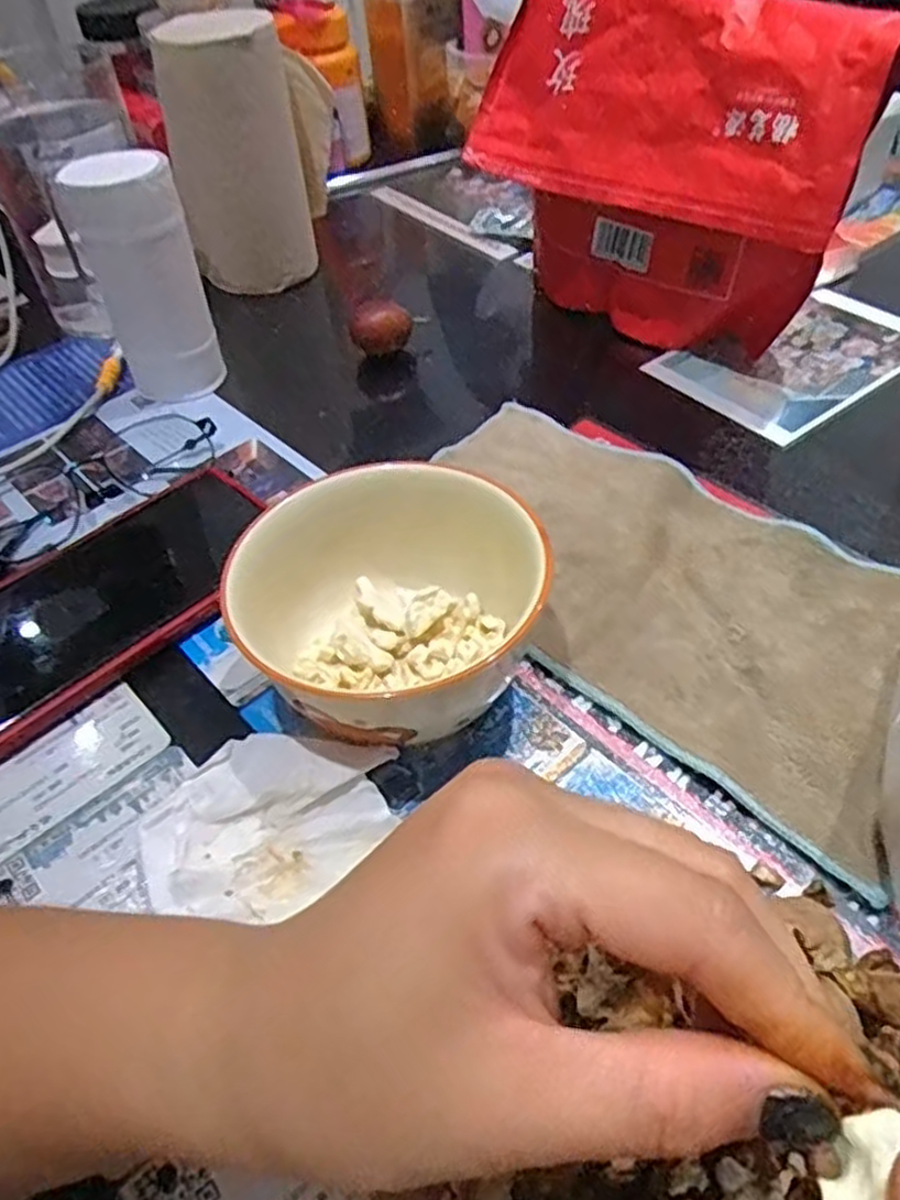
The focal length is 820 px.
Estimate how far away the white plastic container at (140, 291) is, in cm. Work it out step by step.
Edge pixels: (102, 152), (180, 402)
Real size ≈ 14.8 cm
Apparent size = sqrt((180 - 102)^2 + (402 - 152)^2) = 262 px
Depth = focal length * real size / apparent size = 820 * 14.8 / 262 = 46.3 cm
